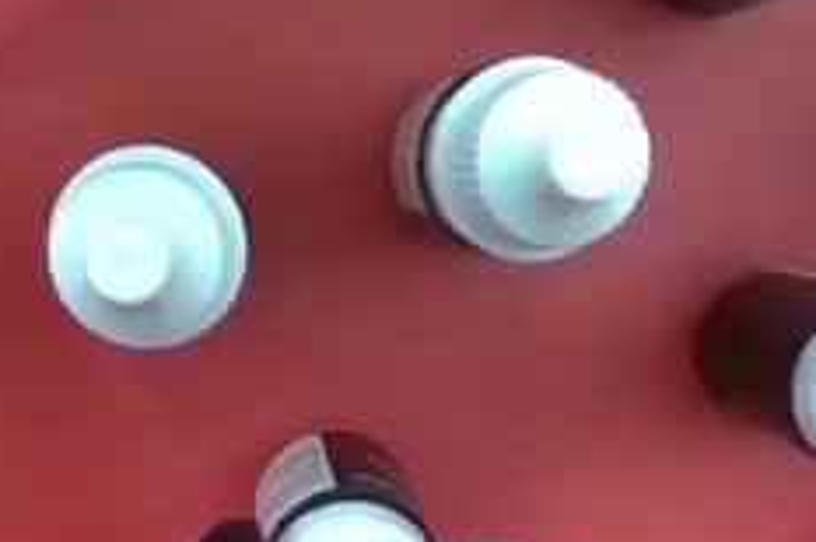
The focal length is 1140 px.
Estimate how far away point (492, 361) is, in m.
0.14
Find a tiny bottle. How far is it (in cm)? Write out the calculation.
Position in the image: (523, 145)
Edge pixels: (484, 253), (561, 61)
Size in the image = √((561 - 484)² + (253 - 61)²) = 207 px
True size ≈ 1.7 cm
Depth = focal length × true size / size in the image = 1140 × 1.7 / 207 = 9.4 cm
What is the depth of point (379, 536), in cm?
10.1
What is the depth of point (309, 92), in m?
0.13
